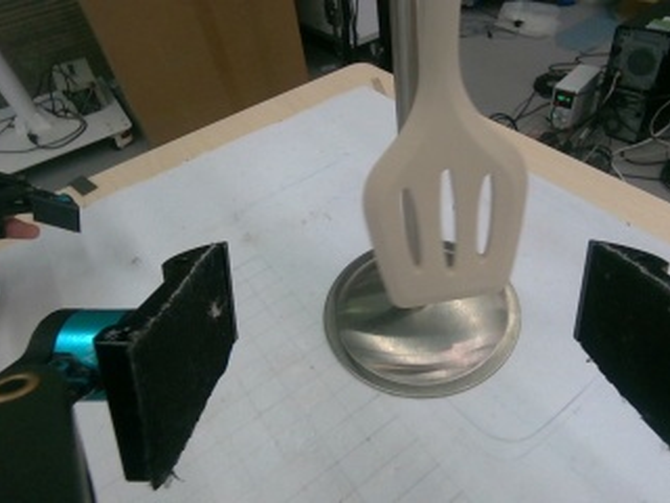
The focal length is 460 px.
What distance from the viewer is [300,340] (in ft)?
1.136

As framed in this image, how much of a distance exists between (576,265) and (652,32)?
133.8cm

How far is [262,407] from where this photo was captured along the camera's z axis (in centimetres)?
31.3

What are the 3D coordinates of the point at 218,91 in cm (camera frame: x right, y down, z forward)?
(-47.8, -66.4, 190.6)

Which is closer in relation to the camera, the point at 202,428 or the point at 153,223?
the point at 202,428

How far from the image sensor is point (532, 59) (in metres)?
2.052

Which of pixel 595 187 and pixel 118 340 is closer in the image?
pixel 118 340

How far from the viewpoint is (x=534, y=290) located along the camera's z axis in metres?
0.344

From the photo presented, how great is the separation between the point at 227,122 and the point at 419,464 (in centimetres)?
52.9

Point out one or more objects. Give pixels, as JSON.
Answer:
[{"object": "blade", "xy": [467, 212]}]

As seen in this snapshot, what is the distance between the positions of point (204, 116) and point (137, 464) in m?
2.037

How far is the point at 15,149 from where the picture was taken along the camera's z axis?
6.246ft

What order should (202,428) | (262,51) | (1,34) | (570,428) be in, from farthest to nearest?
(1,34)
(262,51)
(202,428)
(570,428)

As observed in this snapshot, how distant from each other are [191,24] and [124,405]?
1922mm

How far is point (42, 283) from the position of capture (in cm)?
44.0

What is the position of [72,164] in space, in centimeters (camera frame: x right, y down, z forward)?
(-108.1, -35.9, 192.5)

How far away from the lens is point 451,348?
0.315m

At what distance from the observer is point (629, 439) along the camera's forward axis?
0.848ft
